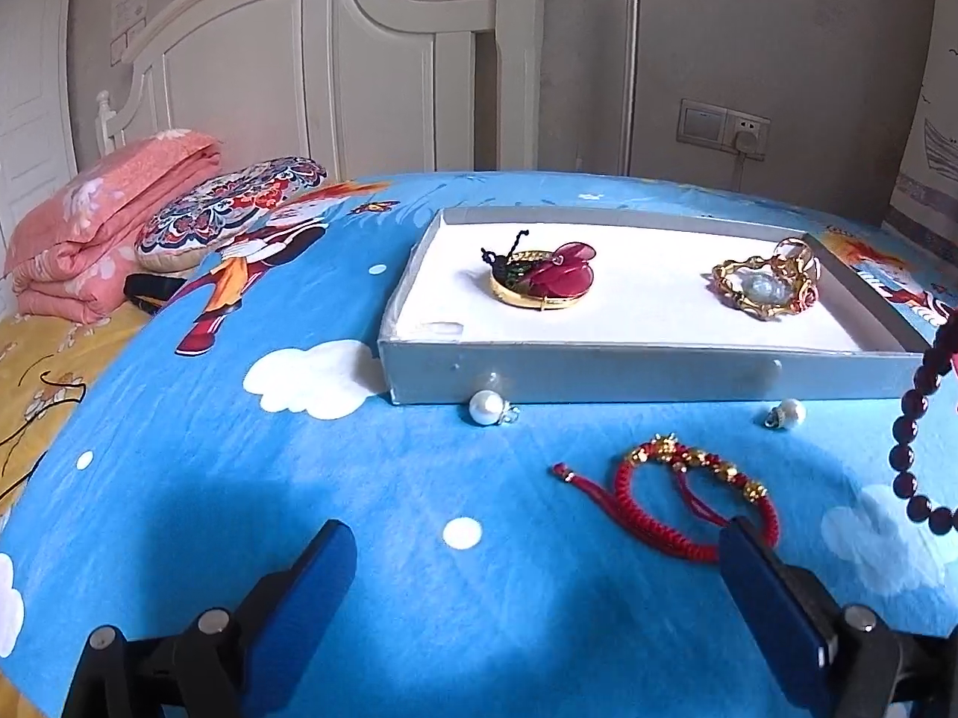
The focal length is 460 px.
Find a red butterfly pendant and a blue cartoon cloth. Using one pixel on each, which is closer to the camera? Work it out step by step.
Red butterfly pendant: at (562, 276), depth ≈ 24.4 cm
Blue cartoon cloth: at (521, 693), depth ≈ 10.9 cm
Depths: 10.9 < 24.4
Closer: blue cartoon cloth
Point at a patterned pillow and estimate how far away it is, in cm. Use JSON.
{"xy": [227, 205], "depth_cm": 53.6}
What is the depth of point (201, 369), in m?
0.214
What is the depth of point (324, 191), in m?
0.453
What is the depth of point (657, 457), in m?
0.173
